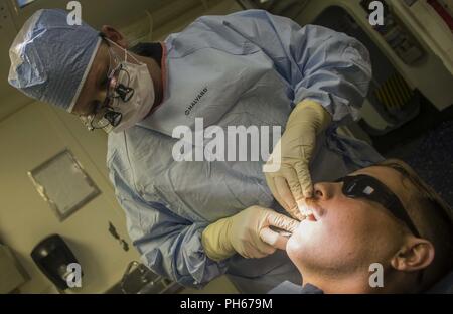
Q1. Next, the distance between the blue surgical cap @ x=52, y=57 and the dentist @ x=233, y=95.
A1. Approx. 33.7 centimeters.

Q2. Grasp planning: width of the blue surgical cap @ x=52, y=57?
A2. Approx. 16.5 centimeters.

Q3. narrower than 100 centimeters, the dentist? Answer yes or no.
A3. Yes.

